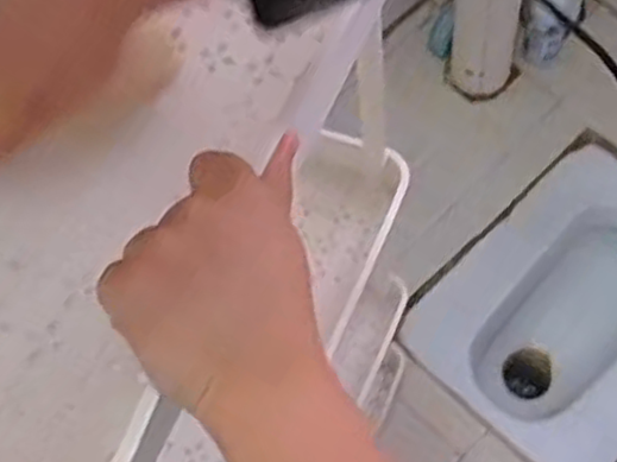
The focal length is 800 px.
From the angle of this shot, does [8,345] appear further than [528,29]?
No

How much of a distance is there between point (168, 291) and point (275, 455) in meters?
0.072

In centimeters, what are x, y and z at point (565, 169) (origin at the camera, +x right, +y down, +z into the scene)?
(46.1, -11.2, 140.0)

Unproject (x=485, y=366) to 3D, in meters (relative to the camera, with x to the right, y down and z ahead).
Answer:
(0.306, 0.235, 1.358)

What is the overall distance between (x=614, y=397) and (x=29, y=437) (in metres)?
1.033

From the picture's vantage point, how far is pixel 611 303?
53.46 inches

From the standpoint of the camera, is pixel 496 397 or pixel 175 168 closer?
pixel 175 168

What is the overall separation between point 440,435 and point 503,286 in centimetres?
33.0

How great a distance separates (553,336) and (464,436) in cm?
28.9

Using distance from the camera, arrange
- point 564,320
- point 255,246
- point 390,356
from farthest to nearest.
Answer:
1. point 564,320
2. point 390,356
3. point 255,246

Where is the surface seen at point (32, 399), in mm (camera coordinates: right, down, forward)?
(-121, 75, 374)

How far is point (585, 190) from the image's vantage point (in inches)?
54.81

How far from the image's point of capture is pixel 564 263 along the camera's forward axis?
54.91 inches

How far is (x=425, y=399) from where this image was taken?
1207 mm

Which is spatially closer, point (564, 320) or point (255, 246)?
point (255, 246)

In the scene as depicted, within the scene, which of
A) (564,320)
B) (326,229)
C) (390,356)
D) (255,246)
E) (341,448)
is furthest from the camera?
(564,320)

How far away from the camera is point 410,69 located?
1455mm

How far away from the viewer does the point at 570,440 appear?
3.879ft

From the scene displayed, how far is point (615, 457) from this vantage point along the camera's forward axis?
115.9 centimetres

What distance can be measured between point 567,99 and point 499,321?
42.2 cm

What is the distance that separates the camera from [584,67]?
4.580 ft

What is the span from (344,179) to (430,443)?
0.614 m

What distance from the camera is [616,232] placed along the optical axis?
1.377m
